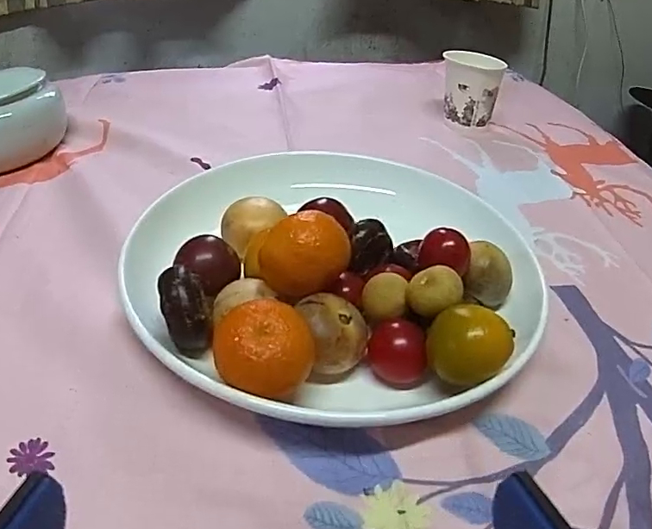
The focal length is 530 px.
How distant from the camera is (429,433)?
0.808 ft

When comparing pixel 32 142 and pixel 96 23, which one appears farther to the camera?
pixel 96 23

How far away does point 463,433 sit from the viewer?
9.81 inches

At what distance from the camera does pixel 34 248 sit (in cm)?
34.7

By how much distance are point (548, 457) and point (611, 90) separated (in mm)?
1411

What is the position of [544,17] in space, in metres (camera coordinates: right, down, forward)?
(0.563, -0.637, 1.167)

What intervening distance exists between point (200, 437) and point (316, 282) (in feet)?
0.31

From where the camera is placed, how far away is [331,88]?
63.6 centimetres

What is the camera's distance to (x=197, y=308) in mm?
248

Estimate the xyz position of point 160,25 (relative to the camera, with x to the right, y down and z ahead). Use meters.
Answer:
(-0.346, -0.535, 1.041)

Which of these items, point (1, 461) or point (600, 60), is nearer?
point (1, 461)

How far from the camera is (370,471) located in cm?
23.2

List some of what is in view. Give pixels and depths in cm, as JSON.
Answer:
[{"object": "white ceramic plate", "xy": [347, 181], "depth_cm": 41.0}, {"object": "pink floral tablecloth", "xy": [148, 466], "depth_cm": 22.1}]

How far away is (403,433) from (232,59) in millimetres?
1062

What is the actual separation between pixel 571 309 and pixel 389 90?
1.342ft

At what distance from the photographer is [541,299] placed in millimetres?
294

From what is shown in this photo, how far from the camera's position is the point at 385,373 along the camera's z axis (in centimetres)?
25.9

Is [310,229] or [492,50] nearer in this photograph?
[310,229]
